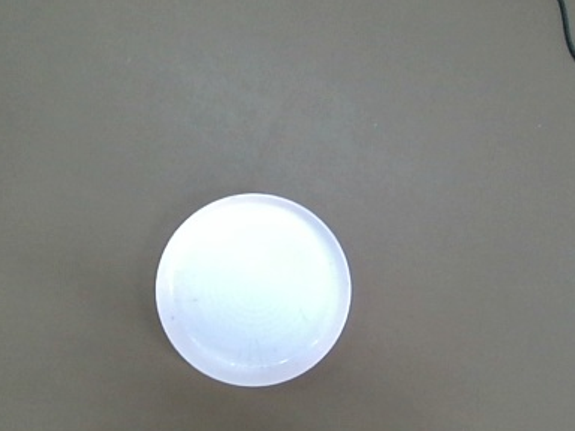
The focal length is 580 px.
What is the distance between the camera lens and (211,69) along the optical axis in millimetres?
558

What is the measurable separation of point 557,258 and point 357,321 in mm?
209

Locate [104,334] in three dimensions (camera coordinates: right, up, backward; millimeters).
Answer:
(-181, -117, -558)

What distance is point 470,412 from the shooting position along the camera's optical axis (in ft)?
1.894

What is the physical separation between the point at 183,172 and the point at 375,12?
0.236 m

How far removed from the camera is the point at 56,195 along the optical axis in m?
0.553

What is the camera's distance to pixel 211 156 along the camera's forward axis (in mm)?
560

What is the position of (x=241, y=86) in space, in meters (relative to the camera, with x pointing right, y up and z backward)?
(-0.044, 0.122, -0.560)

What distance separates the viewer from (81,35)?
1.808 feet

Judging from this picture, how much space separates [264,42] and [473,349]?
1.192 feet

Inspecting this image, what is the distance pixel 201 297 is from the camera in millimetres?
557

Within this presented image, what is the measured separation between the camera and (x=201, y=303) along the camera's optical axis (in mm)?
558

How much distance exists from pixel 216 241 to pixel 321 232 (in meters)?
0.100

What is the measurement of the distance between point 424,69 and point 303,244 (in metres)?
0.203

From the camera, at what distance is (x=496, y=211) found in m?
0.574

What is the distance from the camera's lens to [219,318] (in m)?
0.559

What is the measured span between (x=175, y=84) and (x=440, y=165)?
26.5cm

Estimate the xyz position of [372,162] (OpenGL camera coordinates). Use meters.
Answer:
(0.081, 0.050, -0.567)
